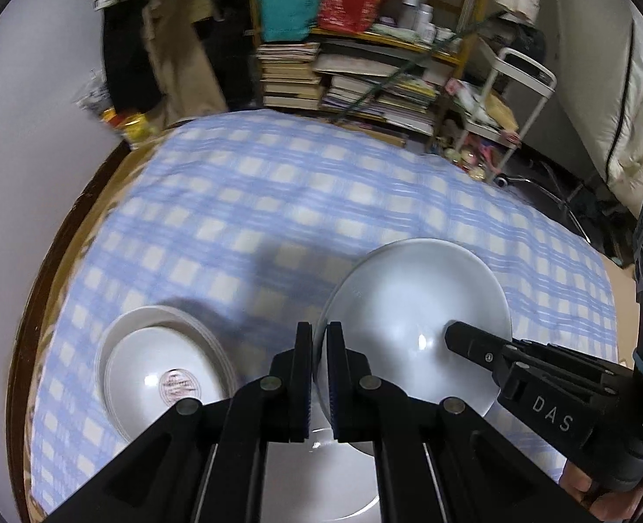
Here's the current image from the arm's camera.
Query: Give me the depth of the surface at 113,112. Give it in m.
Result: 0.610 m
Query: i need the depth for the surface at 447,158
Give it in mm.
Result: 838 mm
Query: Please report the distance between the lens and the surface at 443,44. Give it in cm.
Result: 53.2 cm
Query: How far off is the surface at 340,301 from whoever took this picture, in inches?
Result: 5.3 in
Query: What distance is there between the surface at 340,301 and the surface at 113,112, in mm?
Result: 1019 mm
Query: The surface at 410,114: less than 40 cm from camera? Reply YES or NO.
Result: NO
